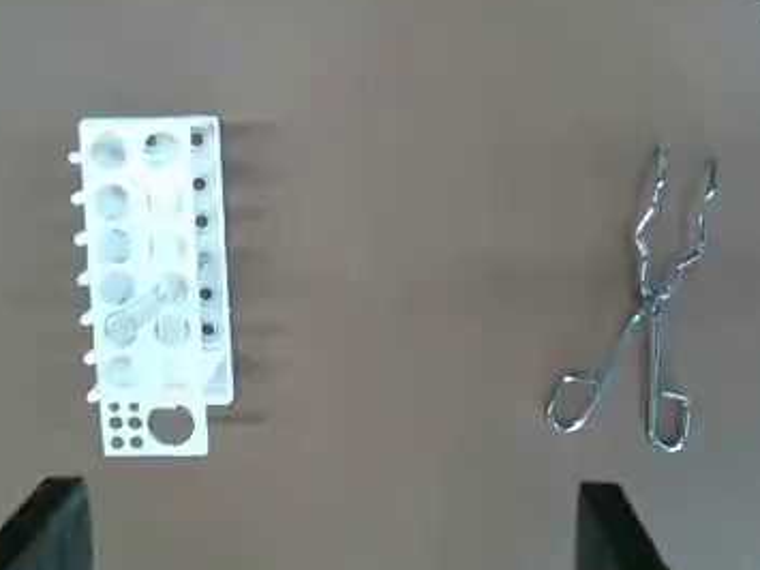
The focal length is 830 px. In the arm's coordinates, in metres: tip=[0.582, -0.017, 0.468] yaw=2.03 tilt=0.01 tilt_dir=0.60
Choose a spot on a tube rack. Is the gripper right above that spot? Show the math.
Tube rack: pixel (148, 288)
Spot straight below the gripper: (381, 205)
Offset right in the picture: about -0.151 m
Offset up in the picture: about -0.043 m
Picture right, in the arm's axes = (cos(yaw), sin(yaw)) = (cos(2.03), sin(2.03)) = (-0.443, 0.896)
Picture up, in the arm's axes = (-sin(yaw), cos(yaw)) = (-0.896, -0.443)
Move = offset right * picture right + offset up * picture up = -0.151 * (-0.443, 0.896) + (-0.043) * (-0.896, -0.443) = (0.105, -0.116) m
Goal = tip + move = (0.582, -0.017) + (0.105, -0.116) = (0.687, -0.133) m
Distance to move = sqrt(0.105^2 + (-0.116)^2) = 0.156 m
Lined up (within 0.02 m)? 0.156 >= 0.02, so no
